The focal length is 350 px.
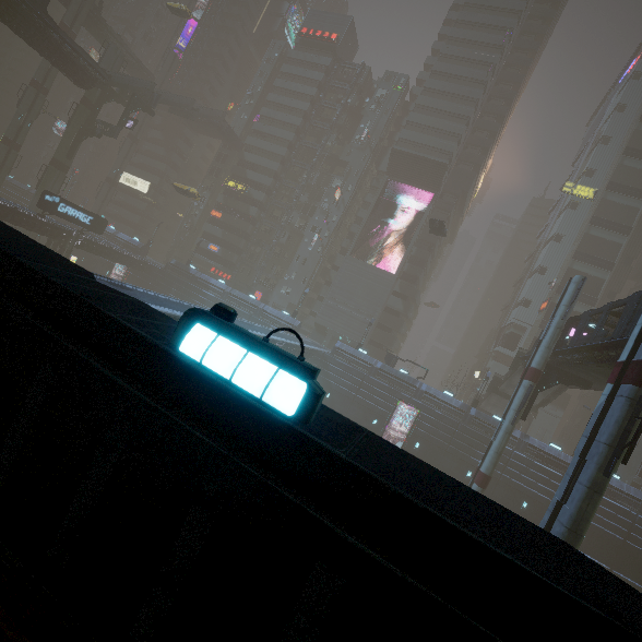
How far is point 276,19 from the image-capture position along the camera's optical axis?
75016 mm

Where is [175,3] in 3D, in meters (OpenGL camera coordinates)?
(-22.19, 48.18, -53.46)

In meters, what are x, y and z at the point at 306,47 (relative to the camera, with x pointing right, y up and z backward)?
(-2.76, 50.63, -65.11)

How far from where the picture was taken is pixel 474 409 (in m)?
40.6

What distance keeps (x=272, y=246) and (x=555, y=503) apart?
54.3 m

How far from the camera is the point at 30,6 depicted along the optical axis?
3351cm

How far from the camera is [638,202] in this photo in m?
53.2

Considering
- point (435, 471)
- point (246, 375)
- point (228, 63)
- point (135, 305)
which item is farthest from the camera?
point (228, 63)

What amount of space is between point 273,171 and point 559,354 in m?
53.9

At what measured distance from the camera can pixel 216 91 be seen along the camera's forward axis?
75216 mm

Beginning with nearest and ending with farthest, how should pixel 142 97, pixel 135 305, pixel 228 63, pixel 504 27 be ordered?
pixel 135 305 → pixel 142 97 → pixel 504 27 → pixel 228 63

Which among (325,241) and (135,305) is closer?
(135,305)

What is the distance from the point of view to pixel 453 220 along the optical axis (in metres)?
71.5

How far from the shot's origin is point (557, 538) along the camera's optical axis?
9.48 feet

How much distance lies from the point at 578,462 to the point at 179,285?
168ft

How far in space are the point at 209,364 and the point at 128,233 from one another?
8170cm

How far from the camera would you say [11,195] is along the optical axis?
6608 cm

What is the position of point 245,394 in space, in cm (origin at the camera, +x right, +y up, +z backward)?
(-57, -56, -262)

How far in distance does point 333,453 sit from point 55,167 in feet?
197

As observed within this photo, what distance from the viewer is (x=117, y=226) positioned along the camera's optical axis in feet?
240

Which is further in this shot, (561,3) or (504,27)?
(561,3)

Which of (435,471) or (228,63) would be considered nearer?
(435,471)

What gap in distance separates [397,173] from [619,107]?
128 feet
